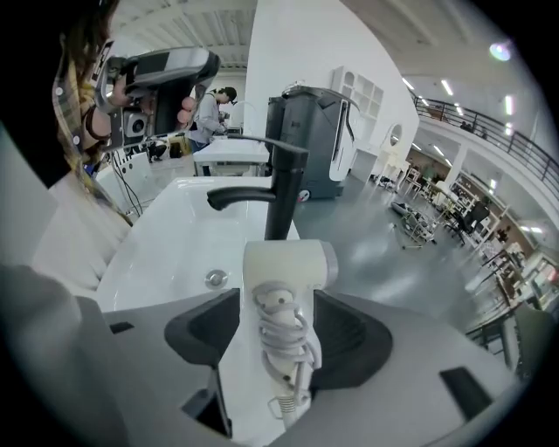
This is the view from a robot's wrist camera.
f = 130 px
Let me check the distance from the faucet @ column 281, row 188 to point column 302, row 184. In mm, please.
1130 millimetres

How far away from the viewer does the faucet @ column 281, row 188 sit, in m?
0.150 metres

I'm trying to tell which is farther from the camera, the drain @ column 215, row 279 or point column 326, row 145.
point column 326, row 145

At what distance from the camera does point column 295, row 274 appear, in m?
0.144 metres

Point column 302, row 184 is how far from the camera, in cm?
119.8 centimetres

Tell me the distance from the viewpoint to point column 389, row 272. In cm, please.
79.7 centimetres

